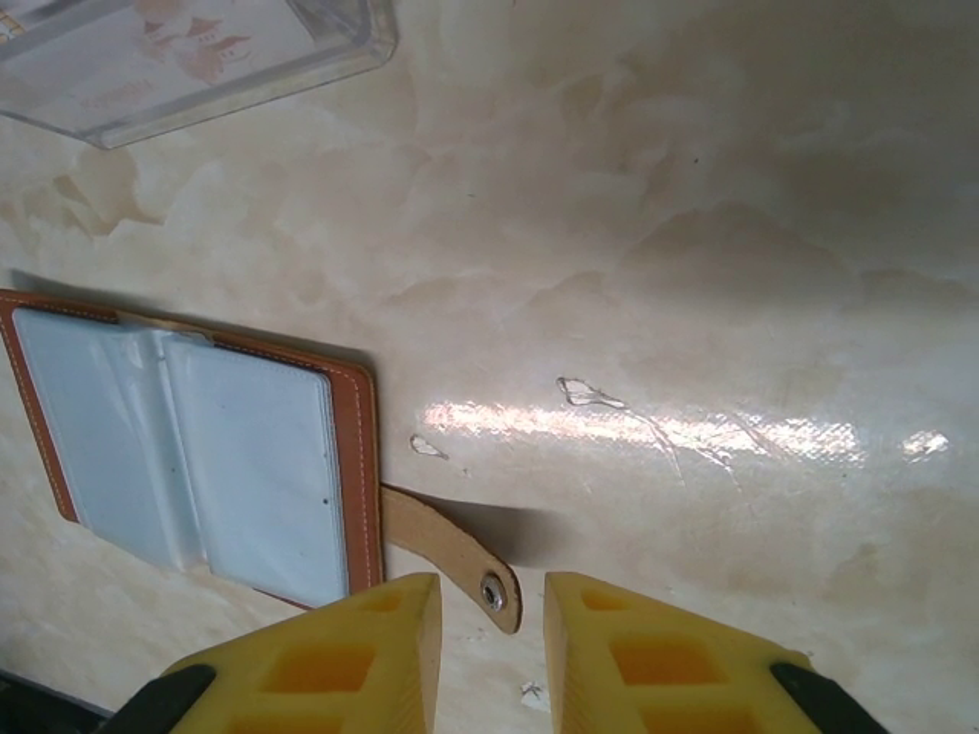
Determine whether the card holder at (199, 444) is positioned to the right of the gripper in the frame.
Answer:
no
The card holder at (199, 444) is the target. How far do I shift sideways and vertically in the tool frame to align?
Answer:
left 0.095m, down 0.034m
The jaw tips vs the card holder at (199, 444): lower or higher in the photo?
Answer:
lower
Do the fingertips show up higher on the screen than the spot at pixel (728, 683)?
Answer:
yes
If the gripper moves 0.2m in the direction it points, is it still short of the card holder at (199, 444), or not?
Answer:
no
